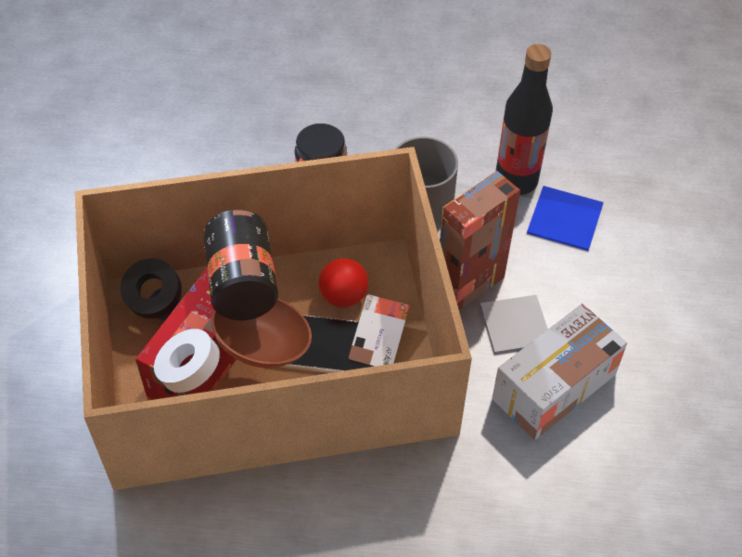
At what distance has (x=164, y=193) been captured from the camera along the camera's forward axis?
1.328 m

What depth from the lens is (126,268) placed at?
4.690 feet

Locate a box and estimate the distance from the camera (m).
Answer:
(479, 236), 1.316 m

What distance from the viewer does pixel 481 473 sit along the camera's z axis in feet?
4.240

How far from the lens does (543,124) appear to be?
4.684 ft

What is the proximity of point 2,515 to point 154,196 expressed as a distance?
39.7cm

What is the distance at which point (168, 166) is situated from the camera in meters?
1.556

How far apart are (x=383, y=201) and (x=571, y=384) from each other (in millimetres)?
331

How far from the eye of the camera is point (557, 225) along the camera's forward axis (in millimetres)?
1498

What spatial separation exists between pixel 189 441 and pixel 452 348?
301 millimetres

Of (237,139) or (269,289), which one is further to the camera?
(237,139)

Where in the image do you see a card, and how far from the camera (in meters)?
(378, 331), 1.375 meters

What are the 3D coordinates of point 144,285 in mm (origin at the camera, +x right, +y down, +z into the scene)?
(-287, 9, 1436)

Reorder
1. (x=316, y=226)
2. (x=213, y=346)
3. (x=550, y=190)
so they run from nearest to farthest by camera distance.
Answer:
(x=213, y=346) < (x=316, y=226) < (x=550, y=190)

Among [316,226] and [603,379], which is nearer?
[603,379]

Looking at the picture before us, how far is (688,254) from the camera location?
1477 mm

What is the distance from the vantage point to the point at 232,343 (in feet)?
4.181

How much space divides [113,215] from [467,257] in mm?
422

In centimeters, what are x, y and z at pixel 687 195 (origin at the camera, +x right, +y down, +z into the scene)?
(42.9, -11.2, 153.6)
